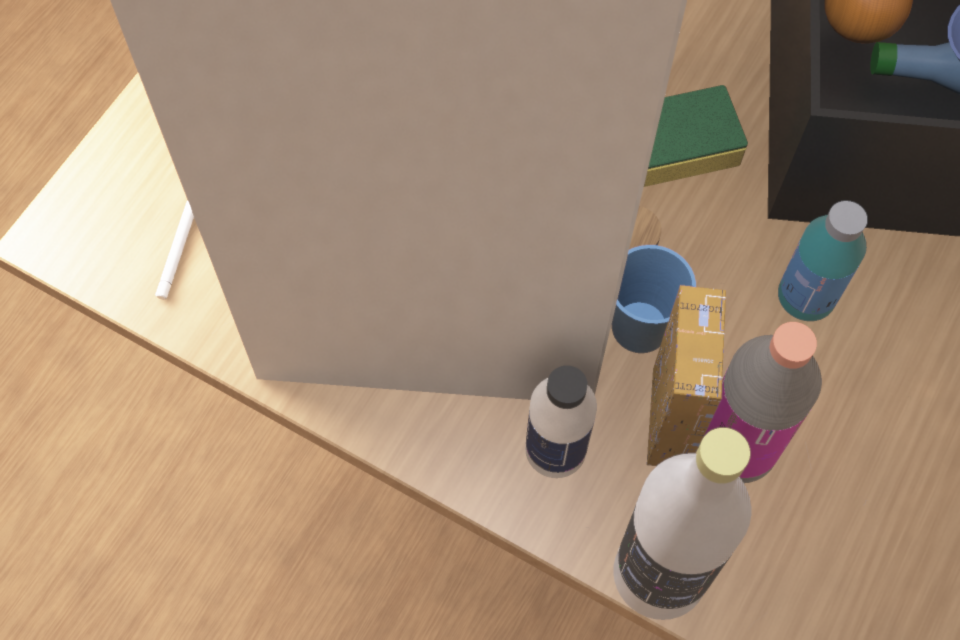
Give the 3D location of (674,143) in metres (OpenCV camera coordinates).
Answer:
(0.176, -0.159, 1.204)

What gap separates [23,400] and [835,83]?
1125mm

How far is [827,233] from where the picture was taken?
1070mm

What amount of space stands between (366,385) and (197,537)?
660 millimetres

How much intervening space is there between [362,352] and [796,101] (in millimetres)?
423

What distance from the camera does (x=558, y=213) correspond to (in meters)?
0.84

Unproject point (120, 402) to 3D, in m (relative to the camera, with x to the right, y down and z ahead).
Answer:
(-0.480, 0.110, 1.779)

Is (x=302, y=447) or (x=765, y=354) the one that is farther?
(x=302, y=447)

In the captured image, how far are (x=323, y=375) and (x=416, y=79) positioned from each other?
17.82 inches

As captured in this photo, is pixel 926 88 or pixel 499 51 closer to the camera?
pixel 499 51

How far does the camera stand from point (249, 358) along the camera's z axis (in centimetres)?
110.5

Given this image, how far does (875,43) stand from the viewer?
1.25 metres

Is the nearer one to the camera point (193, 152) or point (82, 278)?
point (193, 152)

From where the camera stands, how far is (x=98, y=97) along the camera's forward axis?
198.0 centimetres

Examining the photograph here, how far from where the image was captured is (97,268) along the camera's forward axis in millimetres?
1190

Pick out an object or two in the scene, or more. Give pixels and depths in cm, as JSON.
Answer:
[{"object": "bottle", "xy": [684, 527], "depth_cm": 87.6}]

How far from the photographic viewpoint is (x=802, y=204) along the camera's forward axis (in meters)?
1.19

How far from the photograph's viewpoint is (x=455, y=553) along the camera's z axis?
5.568 feet
